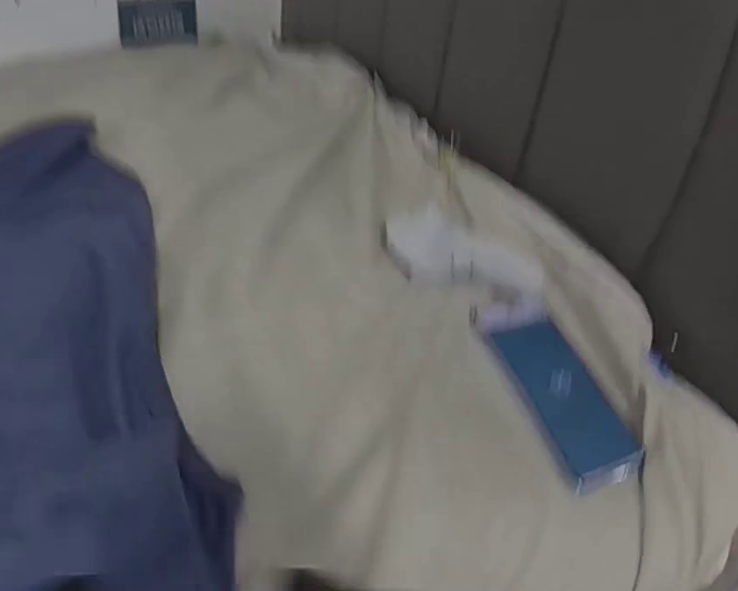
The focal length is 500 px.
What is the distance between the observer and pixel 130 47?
3.181 ft

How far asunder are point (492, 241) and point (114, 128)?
42.5cm

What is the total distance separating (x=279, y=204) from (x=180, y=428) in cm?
23.5

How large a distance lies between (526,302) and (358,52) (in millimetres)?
517

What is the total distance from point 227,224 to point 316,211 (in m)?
0.078

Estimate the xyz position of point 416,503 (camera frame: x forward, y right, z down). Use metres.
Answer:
(0.251, 0.030, 0.106)

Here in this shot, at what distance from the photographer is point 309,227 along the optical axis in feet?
1.338

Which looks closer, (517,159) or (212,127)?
(517,159)

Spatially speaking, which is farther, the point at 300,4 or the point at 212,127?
the point at 300,4

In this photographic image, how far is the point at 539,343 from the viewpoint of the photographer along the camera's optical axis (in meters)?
0.364

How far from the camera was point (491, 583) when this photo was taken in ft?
0.750

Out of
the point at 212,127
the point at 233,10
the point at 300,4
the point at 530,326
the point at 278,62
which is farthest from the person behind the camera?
the point at 233,10

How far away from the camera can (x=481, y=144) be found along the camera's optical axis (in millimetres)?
535

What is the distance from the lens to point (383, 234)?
16.62 inches

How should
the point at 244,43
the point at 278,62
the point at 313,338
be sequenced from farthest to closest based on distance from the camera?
the point at 244,43 > the point at 278,62 > the point at 313,338

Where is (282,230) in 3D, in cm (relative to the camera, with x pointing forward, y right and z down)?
(39.7, -6.8, -5.3)

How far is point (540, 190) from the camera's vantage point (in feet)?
1.540

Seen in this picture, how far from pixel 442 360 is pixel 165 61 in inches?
27.85

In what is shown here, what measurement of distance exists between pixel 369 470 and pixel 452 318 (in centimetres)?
14.4

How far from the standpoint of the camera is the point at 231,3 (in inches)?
40.57

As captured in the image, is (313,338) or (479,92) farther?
(479,92)

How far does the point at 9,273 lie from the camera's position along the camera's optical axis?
0.249 meters

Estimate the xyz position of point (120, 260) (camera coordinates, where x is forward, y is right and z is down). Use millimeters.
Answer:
(290, -156, -26)
